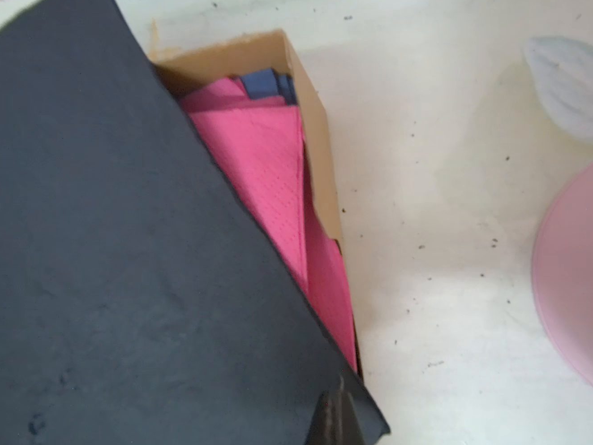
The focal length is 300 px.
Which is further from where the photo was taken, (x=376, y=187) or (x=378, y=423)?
(x=376, y=187)

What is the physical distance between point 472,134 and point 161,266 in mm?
141

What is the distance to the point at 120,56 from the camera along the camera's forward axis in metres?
0.114

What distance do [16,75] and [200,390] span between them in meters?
0.126

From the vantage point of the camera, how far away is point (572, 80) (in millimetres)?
120

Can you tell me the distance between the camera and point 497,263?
0.125 metres

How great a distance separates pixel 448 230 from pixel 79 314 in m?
0.155

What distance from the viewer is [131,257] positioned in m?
0.118

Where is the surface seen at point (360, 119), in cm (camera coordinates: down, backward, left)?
(-4.7, -14.8, -3.3)

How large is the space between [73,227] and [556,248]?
187mm

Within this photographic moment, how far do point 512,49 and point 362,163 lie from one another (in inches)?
3.28

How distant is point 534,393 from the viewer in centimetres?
11.7

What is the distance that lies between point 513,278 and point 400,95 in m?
0.095

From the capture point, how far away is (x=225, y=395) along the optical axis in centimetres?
10.8

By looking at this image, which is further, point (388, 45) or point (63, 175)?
point (388, 45)

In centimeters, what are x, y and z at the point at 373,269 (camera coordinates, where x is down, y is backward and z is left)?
(2.2, -14.2, -3.8)

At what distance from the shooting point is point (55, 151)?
0.125 metres

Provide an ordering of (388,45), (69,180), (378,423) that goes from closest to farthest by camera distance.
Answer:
1. (378,423)
2. (69,180)
3. (388,45)

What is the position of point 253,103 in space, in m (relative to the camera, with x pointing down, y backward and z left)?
(-0.040, -0.115, 0.015)

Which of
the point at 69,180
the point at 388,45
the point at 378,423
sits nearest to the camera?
the point at 378,423

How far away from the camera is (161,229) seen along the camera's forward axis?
0.114 metres

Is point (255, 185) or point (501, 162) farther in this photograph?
point (501, 162)

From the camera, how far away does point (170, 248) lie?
11.3cm
